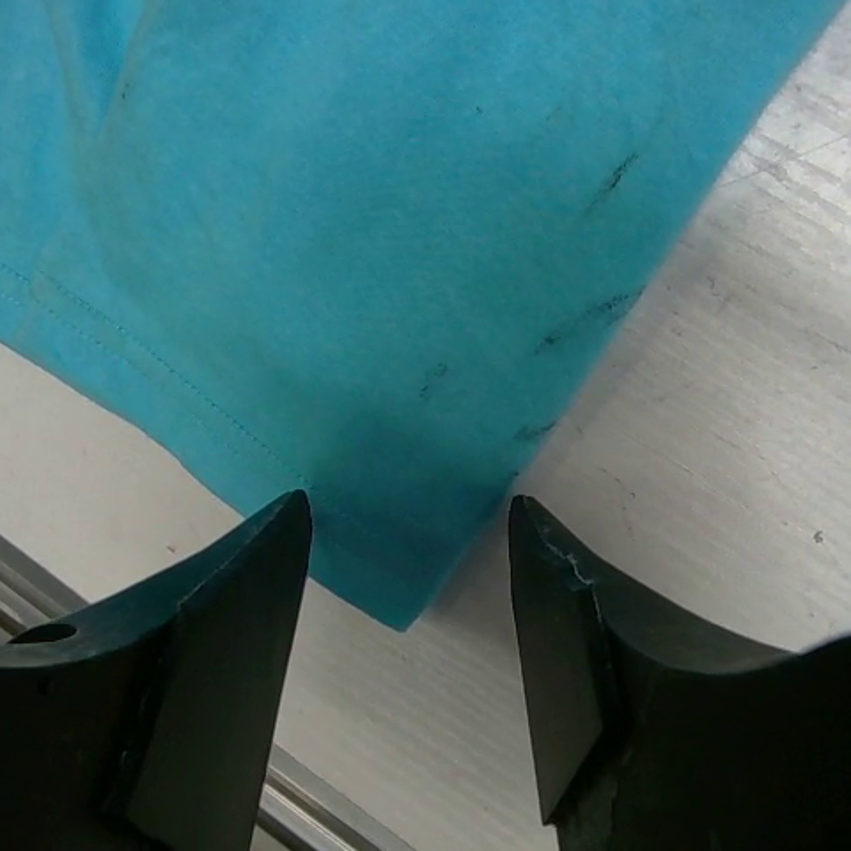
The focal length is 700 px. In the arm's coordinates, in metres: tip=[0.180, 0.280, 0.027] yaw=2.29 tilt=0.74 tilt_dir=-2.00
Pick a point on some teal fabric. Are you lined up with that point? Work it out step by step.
Teal fabric: pixel (335, 240)
Spot straight below the gripper: (419, 503)
Offset right in the picture ≈ -0.016 m
Offset up in the picture ≈ 0.056 m
Picture right, in the arm's axes = (cos(yaw), sin(yaw)) = (cos(2.29), sin(2.29)) = (-0.659, 0.752)
Picture up, in the arm's axes = (-sin(yaw), cos(yaw)) = (-0.752, -0.659)
Move = offset right · picture right + offset up · picture up = -0.016 · (-0.659, 0.752) + 0.056 · (-0.752, -0.659) = (-0.032, -0.049) m
Target = tip + move = (0.180, 0.280) + (-0.032, -0.049) = (0.148, 0.231) m
Distance to move = √((-0.032)² + (-0.049)²) = 0.059 m
Lined up (within 0.02 m)? 0.059 ≥ 0.02, so no
